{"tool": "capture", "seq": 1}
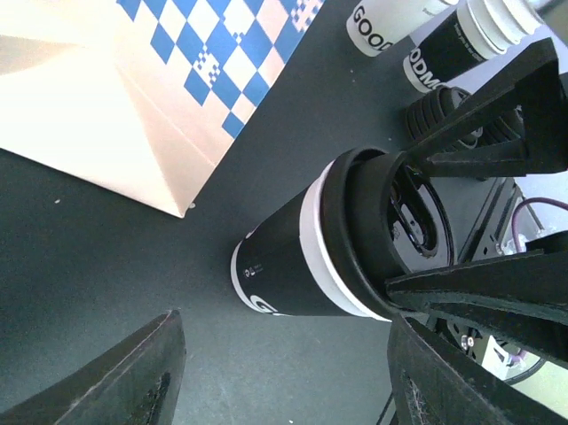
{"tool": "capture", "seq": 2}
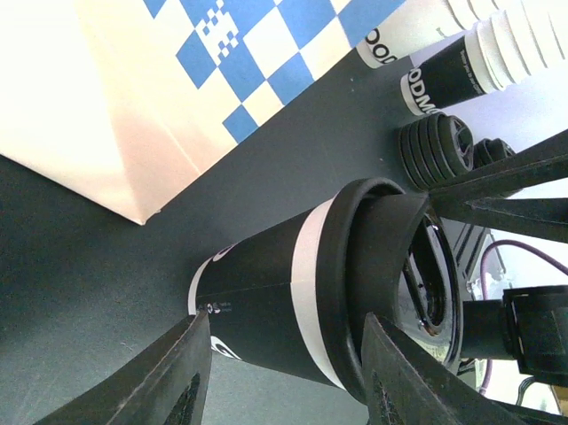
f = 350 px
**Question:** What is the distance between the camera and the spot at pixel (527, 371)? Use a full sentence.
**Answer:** The distance between the lens and the spot at pixel (527, 371) is 32 cm.

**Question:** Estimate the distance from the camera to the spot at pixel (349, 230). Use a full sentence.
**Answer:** As far as I can tell, the spot at pixel (349, 230) is 11 cm from the camera.

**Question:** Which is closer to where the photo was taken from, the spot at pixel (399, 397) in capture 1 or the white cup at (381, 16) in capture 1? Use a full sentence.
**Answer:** Weighing the spot at pixel (399, 397) in capture 1 against the white cup at (381, 16) in capture 1 for camera distance, the nearer is the spot at pixel (399, 397) in capture 1.

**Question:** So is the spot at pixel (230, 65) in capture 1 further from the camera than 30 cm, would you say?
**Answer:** No.

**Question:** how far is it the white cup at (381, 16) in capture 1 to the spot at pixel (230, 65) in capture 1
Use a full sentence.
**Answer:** Measured point to point, the white cup at (381, 16) in capture 1 and the spot at pixel (230, 65) in capture 1 are 36 cm apart.

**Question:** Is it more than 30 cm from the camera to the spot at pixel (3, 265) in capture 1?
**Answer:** No.

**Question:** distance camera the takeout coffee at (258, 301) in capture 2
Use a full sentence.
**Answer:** The takeout coffee at (258, 301) in capture 2 has a depth from the camera of 14 cm.

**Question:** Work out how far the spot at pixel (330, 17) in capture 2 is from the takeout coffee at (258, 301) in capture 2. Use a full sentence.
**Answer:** The actual distance between the spot at pixel (330, 17) in capture 2 and the takeout coffee at (258, 301) in capture 2 is close to 10 cm.

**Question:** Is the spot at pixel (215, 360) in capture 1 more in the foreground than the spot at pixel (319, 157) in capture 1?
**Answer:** Yes.

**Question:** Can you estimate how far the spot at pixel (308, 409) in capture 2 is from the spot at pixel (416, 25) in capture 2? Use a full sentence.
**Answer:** Between the spot at pixel (416, 25) in capture 2 and the spot at pixel (308, 409) in capture 2, the distance is 38 cm.

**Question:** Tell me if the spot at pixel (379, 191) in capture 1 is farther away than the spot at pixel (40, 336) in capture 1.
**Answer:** No.

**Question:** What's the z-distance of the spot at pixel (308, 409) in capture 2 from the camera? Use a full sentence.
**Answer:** Along the camera's viewing axis, the spot at pixel (308, 409) in capture 2 is 24 cm out.

